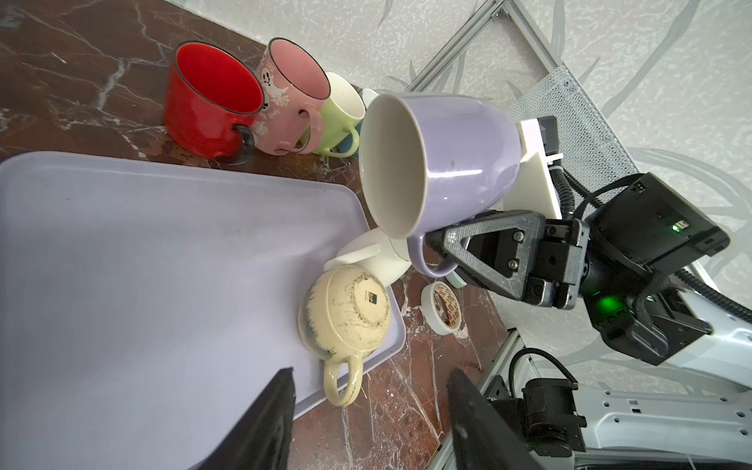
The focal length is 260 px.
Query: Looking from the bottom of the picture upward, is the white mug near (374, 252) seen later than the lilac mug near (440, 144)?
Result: No.
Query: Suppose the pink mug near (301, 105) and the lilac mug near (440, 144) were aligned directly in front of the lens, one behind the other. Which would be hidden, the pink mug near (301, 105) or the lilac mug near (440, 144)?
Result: The pink mug.
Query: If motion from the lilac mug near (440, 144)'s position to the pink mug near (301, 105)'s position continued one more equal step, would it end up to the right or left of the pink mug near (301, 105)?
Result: Left.
